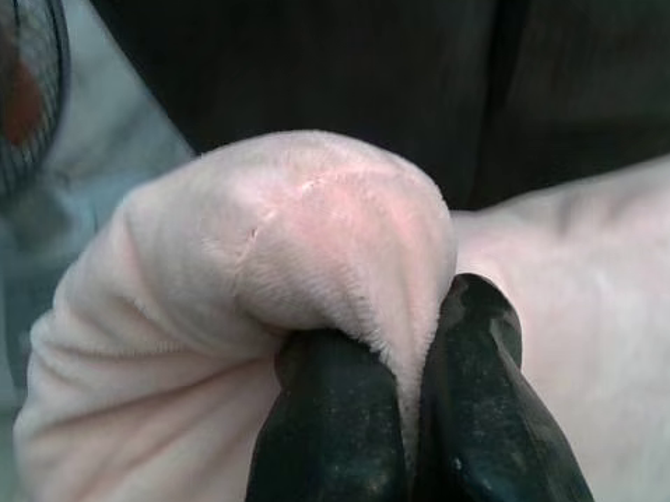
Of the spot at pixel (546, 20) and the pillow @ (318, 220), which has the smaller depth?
pillow @ (318, 220)
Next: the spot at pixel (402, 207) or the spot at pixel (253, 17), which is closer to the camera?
spot at pixel (402, 207)
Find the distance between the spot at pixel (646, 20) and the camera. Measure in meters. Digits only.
0.274
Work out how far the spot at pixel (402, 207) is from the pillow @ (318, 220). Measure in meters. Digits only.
0.012
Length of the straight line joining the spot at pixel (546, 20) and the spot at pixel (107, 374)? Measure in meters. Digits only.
0.268
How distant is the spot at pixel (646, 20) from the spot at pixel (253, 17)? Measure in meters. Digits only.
0.193
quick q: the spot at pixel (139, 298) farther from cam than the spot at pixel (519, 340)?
yes
